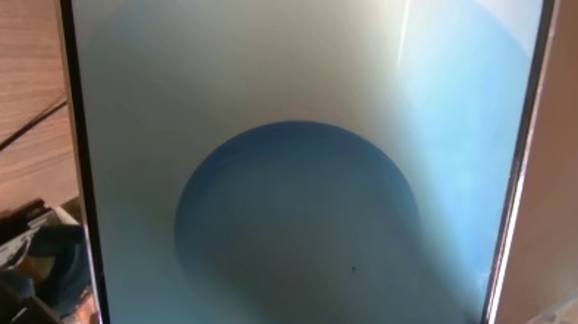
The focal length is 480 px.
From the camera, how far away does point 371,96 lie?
0.244 feet

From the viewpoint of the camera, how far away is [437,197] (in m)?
0.078

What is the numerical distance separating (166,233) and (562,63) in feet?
2.799

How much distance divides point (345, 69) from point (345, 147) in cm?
1.2

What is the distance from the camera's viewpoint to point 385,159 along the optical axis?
0.251ft

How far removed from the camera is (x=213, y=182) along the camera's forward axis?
0.078m

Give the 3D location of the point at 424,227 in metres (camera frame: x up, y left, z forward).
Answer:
(-0.011, -0.023, 0.079)

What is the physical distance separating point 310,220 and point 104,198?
1.35 inches

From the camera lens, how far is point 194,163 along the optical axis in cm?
7.7

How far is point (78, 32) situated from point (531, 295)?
0.998 metres

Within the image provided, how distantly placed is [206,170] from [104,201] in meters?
0.018

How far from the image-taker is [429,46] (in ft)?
0.237

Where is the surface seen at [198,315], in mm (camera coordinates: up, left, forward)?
(-28, 16, 84)

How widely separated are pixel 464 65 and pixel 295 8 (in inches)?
1.04

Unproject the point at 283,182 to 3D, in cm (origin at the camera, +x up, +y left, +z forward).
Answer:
(-0.3, 0.1, 7.8)

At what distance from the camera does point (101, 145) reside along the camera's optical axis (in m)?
0.076

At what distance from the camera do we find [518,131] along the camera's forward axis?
74mm

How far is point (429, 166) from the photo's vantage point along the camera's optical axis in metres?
0.077
